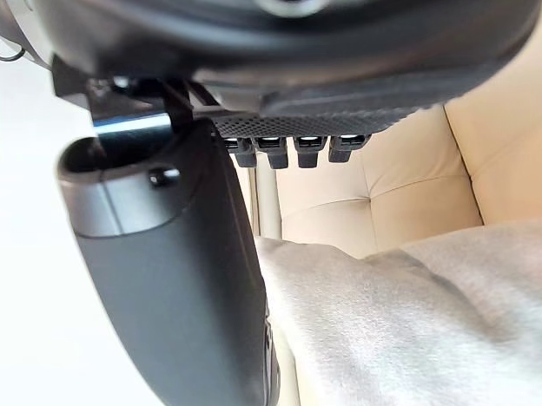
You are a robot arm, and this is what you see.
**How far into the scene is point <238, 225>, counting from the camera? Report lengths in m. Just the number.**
0.067

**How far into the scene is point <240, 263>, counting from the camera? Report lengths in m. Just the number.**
0.066

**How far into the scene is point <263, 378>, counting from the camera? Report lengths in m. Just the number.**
0.077

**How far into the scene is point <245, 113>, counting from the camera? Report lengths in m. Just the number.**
0.072

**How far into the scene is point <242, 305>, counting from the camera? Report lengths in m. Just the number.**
0.066

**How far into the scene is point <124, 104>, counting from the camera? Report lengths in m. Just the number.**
0.052

